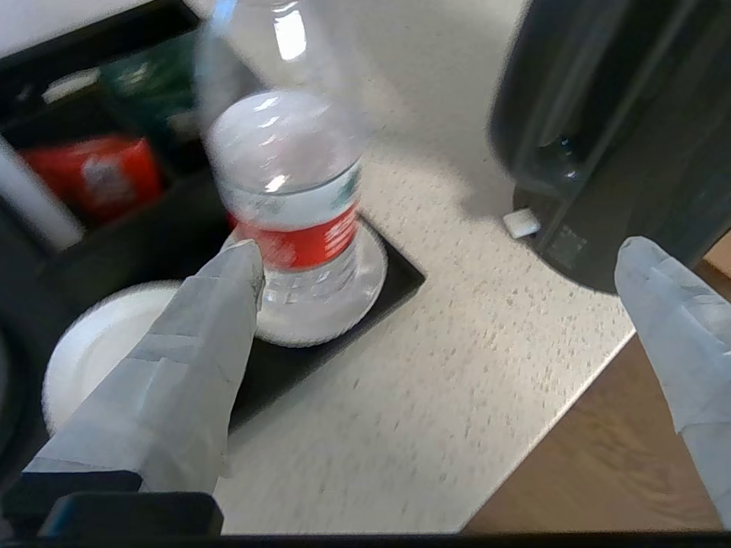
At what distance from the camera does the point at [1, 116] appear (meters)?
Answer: 0.285 meters
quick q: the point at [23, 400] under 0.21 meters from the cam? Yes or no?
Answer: no
